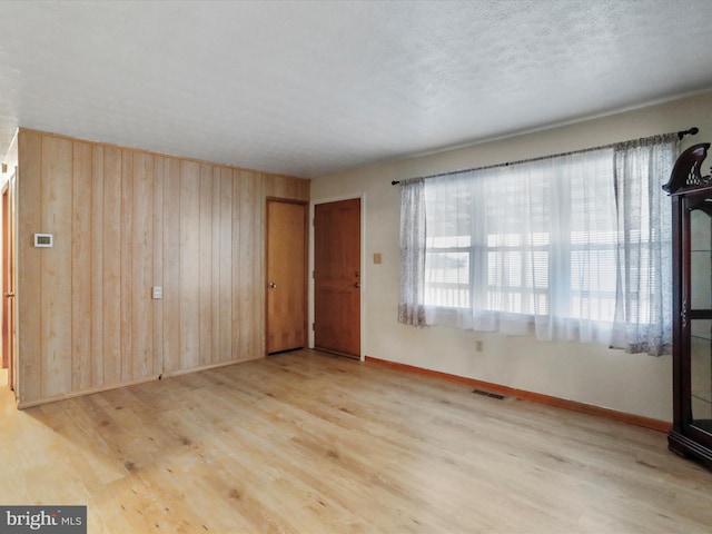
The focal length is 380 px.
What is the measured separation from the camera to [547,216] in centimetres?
339

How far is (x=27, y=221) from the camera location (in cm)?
339

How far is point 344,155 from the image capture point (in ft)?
14.3

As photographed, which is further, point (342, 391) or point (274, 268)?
point (274, 268)

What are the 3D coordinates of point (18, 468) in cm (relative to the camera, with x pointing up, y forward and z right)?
(-125, 236, -209)

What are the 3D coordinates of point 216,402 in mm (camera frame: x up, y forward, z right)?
(-1243, 3516, -1284)

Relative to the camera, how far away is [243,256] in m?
4.95

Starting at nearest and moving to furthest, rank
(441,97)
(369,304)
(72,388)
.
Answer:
(441,97)
(72,388)
(369,304)

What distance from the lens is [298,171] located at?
203 inches

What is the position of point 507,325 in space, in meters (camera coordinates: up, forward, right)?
(-0.56, 3.66, 1.45)

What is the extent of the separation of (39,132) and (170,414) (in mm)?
2780

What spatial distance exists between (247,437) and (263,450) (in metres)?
0.24

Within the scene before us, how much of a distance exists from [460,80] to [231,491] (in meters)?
2.88

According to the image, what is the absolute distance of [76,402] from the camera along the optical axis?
3.51m

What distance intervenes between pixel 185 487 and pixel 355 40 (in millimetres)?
2655

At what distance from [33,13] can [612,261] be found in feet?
13.0

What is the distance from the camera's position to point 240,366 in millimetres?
4699

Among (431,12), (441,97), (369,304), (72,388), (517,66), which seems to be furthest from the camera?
(369,304)

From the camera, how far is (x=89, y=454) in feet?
8.34

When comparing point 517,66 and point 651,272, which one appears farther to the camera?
point 651,272

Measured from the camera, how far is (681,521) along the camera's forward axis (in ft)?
6.22

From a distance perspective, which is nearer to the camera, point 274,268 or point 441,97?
point 441,97

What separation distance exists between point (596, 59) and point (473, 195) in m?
1.72
